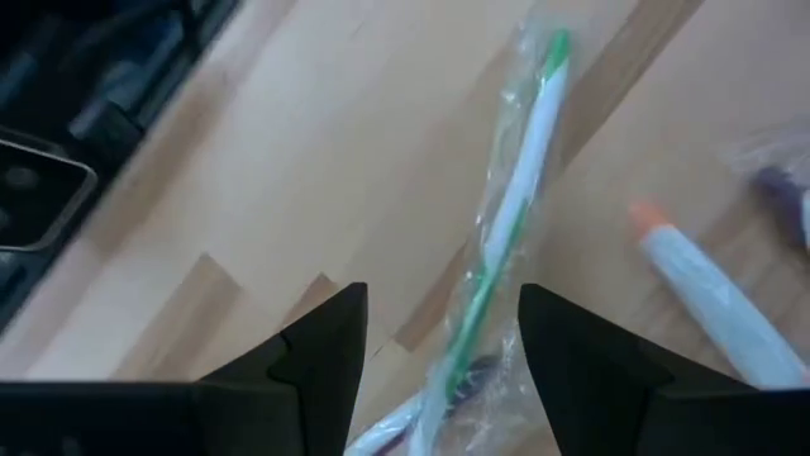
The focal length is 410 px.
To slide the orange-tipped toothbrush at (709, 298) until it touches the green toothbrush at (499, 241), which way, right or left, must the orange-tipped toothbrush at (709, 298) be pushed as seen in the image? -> left
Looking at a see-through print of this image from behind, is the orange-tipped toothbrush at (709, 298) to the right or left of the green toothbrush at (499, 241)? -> left
